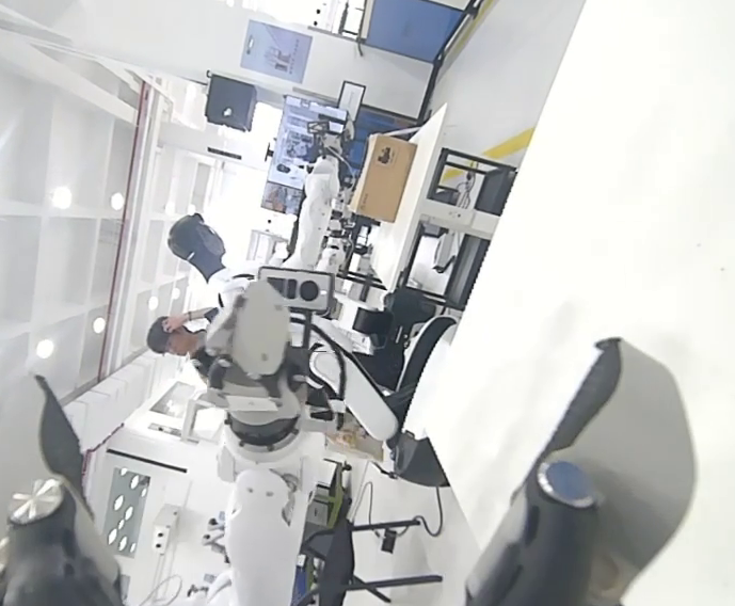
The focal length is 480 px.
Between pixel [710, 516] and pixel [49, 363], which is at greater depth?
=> pixel [49, 363]
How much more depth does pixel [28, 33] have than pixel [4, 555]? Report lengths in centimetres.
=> 349.8 cm
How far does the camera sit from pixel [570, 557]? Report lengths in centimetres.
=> 7.0 cm
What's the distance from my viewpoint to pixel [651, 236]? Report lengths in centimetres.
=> 33.4 cm
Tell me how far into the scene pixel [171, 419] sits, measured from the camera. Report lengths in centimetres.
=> 528.2 cm
